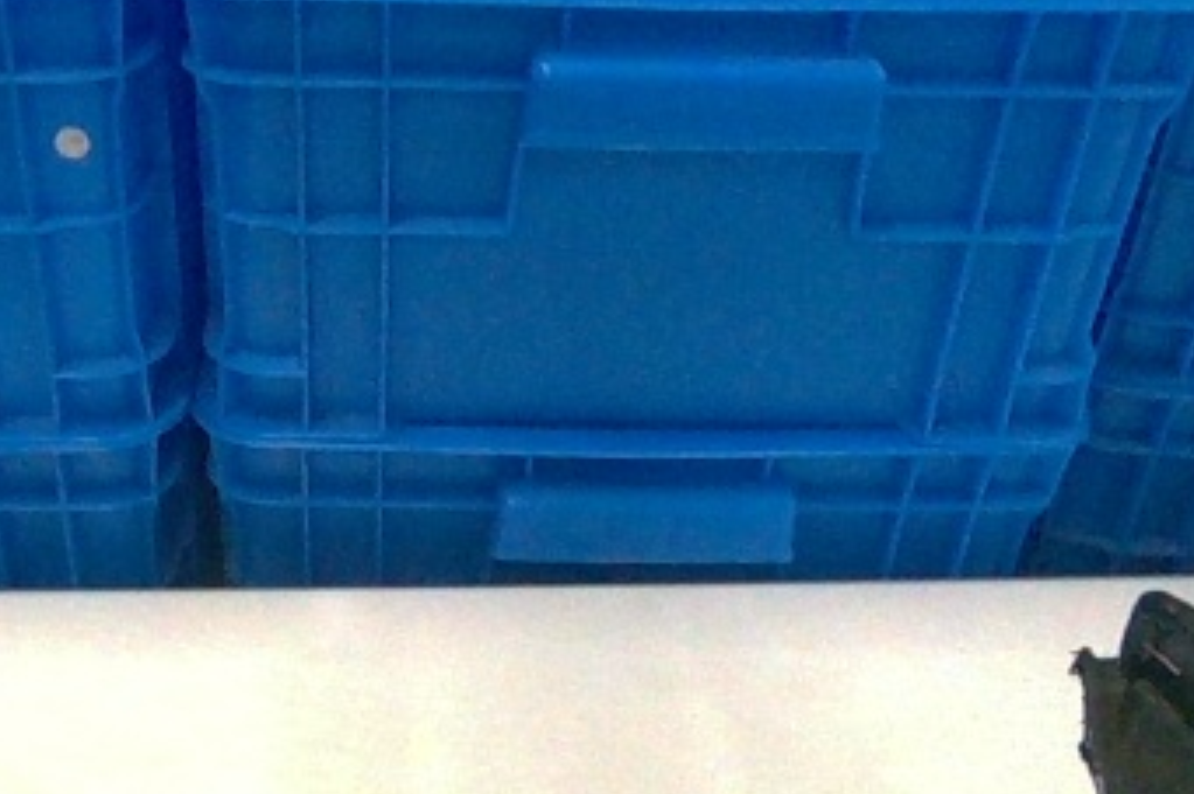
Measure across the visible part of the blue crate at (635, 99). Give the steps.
Physical size ≈ 29.3 cm
Endpoints: (200, 97), (1170, 103)
Size in pixels = √((1170 − 200)² + (103 − 97)²) = 970 px
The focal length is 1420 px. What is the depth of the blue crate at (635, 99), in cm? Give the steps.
Depth = focal length × physical size ÷ size in pixels = 1420 × 29.3 ÷ 970 = 42.9 cm
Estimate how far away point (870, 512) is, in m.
0.503
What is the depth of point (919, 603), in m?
0.490
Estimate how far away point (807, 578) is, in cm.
51.8
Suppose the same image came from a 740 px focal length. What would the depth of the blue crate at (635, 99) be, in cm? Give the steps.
Depth = focal length × physical size ÷ size in pixels = 740 × 29.3 ÷ 970 = 22.4 cm
